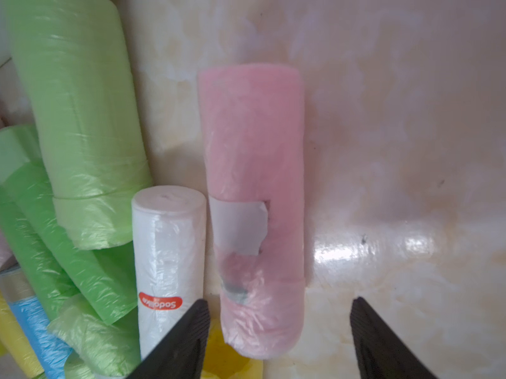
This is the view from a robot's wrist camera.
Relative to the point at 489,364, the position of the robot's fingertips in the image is higher.
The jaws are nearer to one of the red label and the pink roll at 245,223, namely the pink roll.
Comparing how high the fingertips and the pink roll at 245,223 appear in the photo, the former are lower.
